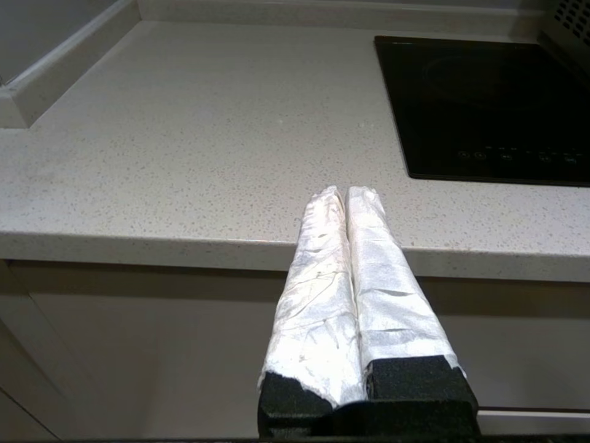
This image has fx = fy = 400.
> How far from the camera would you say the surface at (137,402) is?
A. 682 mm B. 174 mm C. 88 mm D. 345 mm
A. 682 mm
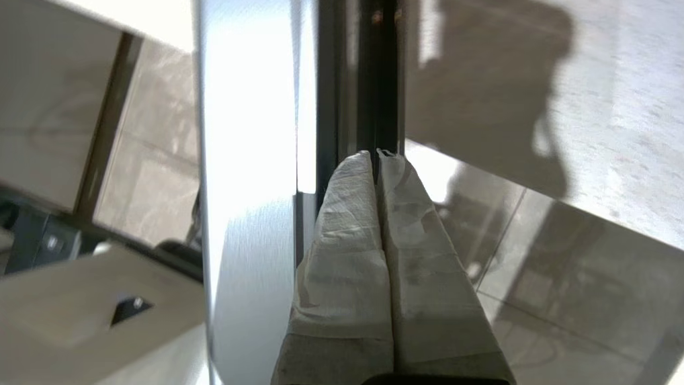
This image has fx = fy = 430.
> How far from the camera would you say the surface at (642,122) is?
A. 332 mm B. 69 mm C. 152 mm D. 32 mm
A. 332 mm
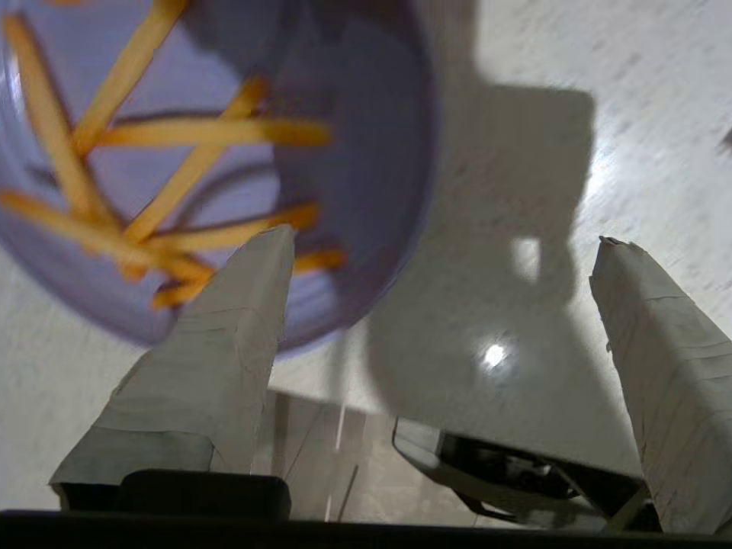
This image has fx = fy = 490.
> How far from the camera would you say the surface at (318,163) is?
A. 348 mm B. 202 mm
B. 202 mm
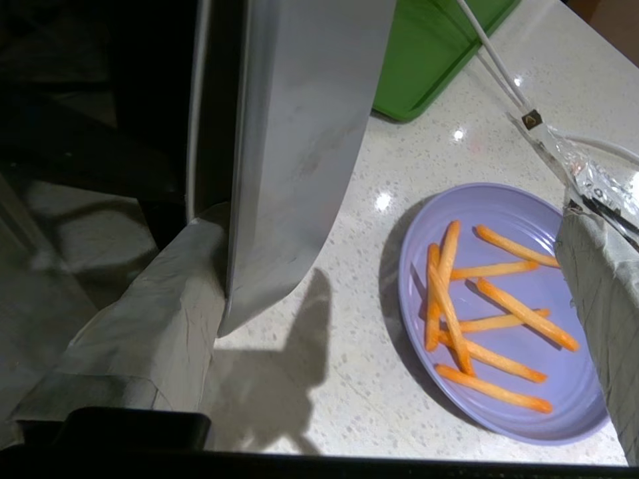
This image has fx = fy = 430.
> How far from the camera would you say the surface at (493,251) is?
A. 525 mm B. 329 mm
B. 329 mm
